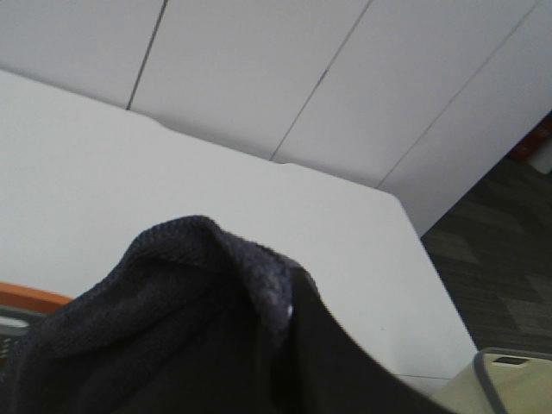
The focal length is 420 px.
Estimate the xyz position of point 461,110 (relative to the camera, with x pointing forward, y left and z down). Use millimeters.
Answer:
(1250, -544, -225)

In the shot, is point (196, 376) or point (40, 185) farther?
point (40, 185)

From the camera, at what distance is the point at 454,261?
287.6 centimetres

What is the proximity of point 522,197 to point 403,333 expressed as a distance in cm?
424.3

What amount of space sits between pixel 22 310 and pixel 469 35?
1098 millimetres

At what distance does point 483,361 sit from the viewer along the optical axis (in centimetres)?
63.1

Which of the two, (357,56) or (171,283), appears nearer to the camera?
(171,283)

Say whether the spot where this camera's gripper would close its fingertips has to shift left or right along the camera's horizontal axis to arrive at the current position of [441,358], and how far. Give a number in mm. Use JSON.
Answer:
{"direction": "right", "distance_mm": 357}

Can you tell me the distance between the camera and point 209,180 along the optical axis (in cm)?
98.6

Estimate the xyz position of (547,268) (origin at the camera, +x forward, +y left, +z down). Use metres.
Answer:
(3.462, -2.198, 0.649)

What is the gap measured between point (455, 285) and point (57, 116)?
2487mm

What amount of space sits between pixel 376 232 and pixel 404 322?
11.17 inches

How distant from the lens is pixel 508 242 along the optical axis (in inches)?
137.42

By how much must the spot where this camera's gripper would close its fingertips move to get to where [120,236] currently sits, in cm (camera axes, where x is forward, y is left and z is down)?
(63.0, 27.0, 5.4)

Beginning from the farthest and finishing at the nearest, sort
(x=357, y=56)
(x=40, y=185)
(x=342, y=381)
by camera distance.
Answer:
(x=357, y=56) → (x=40, y=185) → (x=342, y=381)

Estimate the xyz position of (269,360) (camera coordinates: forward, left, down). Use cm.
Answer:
(7.5, 0.1, 3.0)

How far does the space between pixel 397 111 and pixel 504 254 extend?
2.652m

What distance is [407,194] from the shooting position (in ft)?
4.884

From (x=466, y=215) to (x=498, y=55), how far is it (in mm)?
2643

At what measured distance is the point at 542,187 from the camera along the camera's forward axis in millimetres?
5136

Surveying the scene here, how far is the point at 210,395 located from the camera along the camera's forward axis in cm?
6.4

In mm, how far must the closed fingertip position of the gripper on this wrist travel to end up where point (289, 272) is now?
12

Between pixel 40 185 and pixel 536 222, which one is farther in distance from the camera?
pixel 536 222

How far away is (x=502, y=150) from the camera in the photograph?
1.434 meters

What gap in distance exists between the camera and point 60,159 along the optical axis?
2.679 ft

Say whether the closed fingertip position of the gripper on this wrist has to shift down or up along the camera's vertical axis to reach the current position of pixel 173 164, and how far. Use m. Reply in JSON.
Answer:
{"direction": "up", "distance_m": 0.086}

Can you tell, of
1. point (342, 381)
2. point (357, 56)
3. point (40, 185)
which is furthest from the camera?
point (357, 56)
